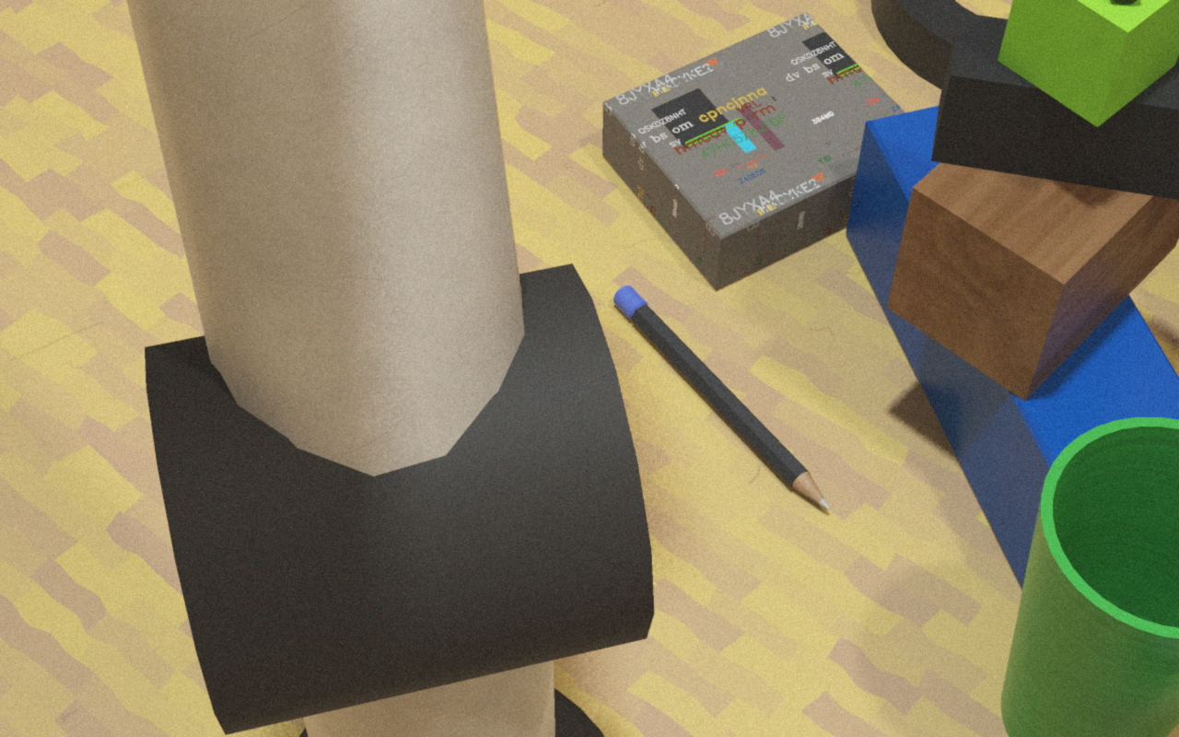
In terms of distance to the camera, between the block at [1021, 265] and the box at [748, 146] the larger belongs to the box.
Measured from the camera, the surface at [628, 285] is 25.5 inches away.
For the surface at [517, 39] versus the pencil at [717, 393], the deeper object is the surface at [517, 39].
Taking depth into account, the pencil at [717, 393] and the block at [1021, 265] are 5.2 inches apart.
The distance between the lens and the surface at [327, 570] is 12.7 inches.
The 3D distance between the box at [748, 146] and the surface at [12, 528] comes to 10.9 inches.
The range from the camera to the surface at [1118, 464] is 19.4 inches.
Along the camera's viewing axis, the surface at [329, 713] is 15.2 inches out.
